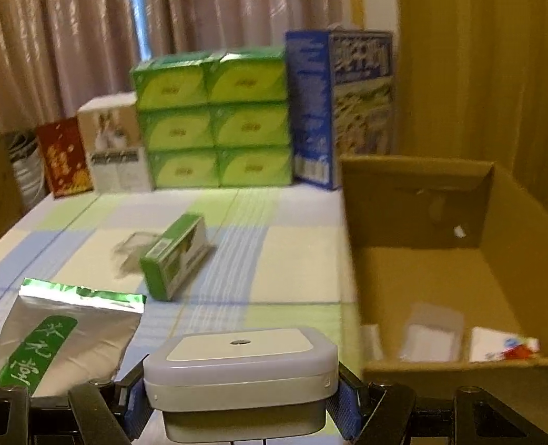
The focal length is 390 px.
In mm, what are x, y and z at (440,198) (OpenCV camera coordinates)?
(211, -35, 469)

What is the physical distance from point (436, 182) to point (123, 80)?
1456 millimetres

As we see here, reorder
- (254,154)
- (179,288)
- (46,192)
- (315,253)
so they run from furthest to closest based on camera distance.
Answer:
(46,192) → (254,154) → (315,253) → (179,288)

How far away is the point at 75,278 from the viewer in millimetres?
491

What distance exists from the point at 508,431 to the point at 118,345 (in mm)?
182

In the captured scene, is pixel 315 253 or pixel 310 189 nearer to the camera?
pixel 315 253

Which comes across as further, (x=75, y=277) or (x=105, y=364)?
(x=75, y=277)

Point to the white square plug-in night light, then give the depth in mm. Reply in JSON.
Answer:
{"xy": [238, 369], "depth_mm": 100}

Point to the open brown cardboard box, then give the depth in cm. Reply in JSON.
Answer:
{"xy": [499, 242], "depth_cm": 43.5}

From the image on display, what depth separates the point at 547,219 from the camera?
31.9 cm

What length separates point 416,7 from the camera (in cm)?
65.6

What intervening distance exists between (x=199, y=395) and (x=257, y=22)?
5.072 feet

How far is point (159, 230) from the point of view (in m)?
0.594

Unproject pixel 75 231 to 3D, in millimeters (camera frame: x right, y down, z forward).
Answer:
(-335, 9, 612)

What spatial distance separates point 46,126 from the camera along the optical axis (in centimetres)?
65.7

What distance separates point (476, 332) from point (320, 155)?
0.413 meters

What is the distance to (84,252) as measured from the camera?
1.800 ft

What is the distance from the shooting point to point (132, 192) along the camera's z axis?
73.0cm

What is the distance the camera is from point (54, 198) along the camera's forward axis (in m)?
0.732
